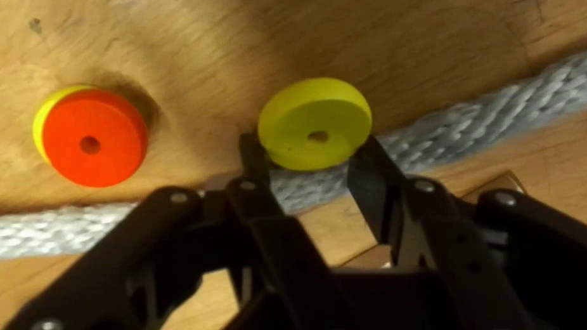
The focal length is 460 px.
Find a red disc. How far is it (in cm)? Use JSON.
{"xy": [96, 127], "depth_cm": 15.9}
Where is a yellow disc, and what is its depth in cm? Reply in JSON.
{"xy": [315, 123], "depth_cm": 15.1}
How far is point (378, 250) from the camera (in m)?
0.197
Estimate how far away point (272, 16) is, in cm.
15.9
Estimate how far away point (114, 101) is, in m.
0.158
